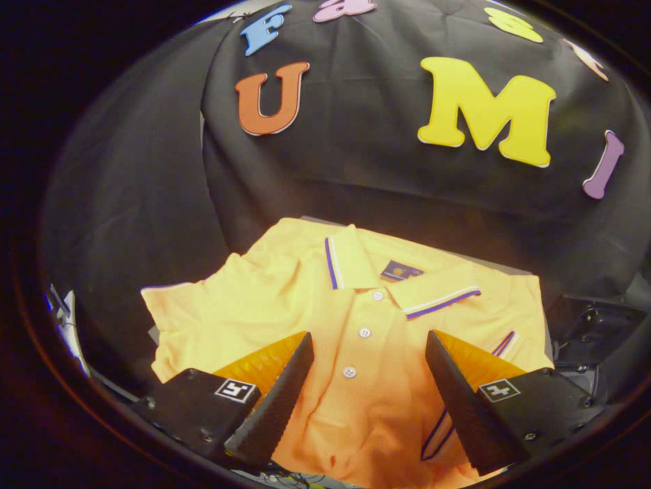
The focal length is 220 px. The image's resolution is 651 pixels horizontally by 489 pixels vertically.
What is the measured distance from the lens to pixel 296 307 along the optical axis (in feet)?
0.608

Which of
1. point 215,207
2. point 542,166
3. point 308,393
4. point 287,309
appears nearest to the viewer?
point 308,393

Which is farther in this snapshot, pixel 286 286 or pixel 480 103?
pixel 480 103

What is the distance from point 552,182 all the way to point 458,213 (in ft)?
1.050

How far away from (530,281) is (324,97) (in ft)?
2.295

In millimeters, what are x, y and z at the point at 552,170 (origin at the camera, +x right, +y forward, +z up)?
(576, 313, 242)

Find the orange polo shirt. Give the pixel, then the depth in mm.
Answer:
(284, 308), 185 mm

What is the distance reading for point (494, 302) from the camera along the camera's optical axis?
152 mm

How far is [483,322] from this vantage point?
0.137 metres

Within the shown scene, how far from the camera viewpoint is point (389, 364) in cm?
12.9

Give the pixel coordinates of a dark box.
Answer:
(591,322)

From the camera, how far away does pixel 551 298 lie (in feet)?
1.574

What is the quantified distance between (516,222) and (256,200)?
2.972 ft

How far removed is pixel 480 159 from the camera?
0.425 metres

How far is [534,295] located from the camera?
154 millimetres

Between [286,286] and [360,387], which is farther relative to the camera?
[286,286]

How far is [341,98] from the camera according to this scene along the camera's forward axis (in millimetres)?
500

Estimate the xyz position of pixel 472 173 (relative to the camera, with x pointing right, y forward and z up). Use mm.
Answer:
(371, 457, 220)

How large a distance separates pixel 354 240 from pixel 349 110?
499 millimetres
